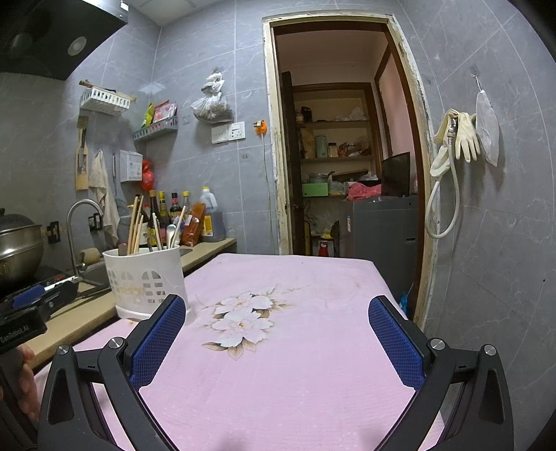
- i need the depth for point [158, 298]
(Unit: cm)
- roughly 30.2 cm
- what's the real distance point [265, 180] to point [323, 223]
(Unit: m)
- roughly 1.376 m
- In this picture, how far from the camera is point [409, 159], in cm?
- roughly 117.1 cm
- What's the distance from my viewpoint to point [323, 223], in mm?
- roughly 2237 mm
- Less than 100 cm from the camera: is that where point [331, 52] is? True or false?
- false
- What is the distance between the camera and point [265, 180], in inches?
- roughly 38.5 in
